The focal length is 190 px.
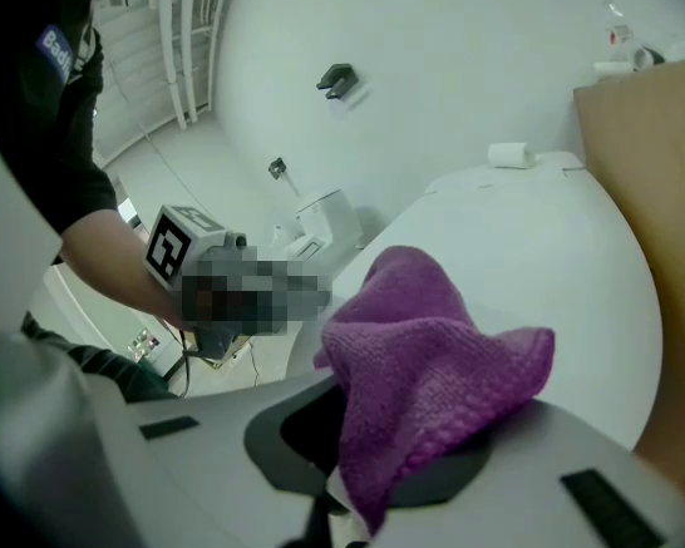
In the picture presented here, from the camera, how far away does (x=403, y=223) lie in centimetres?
39.1

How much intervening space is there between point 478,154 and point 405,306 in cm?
75.3

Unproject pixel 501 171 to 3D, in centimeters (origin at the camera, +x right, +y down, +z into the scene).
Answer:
(36.4, -24.5, 31.8)

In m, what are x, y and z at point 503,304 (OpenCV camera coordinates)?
(0.141, 0.027, 0.131)

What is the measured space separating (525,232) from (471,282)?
0.11 meters

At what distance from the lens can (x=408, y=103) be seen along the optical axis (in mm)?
554

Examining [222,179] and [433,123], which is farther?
[222,179]

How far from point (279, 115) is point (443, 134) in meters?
1.21

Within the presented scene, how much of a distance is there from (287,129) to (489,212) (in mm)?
1486

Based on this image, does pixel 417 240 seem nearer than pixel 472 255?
No

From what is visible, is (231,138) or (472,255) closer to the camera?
(472,255)

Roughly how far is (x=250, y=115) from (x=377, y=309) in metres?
2.15

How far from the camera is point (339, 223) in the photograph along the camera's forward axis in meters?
1.00

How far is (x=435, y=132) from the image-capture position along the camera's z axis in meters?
0.56

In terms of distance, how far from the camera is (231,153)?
6.934 feet

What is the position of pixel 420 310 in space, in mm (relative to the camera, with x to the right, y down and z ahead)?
(38, 18, 87)

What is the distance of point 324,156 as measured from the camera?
1.12m

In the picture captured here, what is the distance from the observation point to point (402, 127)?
64.7cm

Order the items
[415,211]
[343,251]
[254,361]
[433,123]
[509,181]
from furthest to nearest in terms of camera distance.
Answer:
[254,361]
[343,251]
[433,123]
[415,211]
[509,181]

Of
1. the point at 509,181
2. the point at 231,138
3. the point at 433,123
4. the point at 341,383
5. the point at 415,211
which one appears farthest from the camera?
the point at 231,138

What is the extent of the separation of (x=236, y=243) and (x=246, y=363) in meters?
1.37

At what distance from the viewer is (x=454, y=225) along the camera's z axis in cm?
27.2

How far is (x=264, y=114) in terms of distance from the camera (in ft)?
4.08
